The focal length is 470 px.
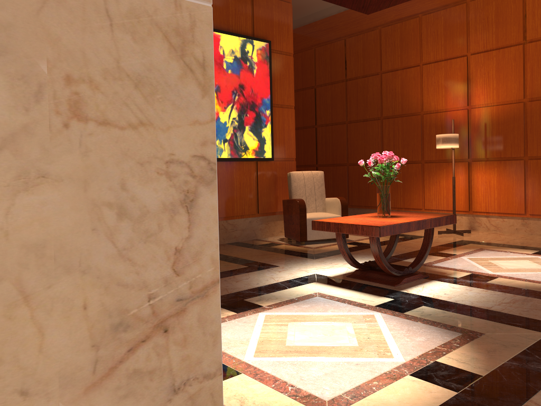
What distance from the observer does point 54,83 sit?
1.61 ft

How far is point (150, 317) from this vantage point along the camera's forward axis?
1.85 ft

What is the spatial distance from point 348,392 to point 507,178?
567cm

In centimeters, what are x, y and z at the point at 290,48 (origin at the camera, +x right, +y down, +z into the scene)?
(30, -206, 714)

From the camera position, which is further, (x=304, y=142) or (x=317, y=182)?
(x=304, y=142)

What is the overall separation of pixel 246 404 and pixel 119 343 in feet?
5.25

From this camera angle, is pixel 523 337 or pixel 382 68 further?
pixel 382 68

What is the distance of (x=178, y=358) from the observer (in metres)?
0.59

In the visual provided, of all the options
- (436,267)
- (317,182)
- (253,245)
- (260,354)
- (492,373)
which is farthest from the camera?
(317,182)

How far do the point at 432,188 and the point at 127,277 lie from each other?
7602mm

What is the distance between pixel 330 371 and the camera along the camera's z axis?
226 cm

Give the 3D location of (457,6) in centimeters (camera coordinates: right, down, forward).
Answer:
(287, -273, 719)

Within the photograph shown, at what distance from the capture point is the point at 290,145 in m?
7.15

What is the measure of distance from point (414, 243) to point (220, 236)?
2564 millimetres

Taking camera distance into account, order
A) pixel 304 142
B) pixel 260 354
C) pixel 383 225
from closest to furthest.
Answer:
pixel 260 354 < pixel 383 225 < pixel 304 142

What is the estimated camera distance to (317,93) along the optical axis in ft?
31.1

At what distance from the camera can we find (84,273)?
1.68 ft

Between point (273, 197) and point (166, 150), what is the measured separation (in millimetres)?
6366

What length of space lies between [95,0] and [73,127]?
14cm

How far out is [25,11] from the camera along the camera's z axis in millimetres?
473

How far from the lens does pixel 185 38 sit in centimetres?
59

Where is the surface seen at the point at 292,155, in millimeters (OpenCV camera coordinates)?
(344, -446, 7181)
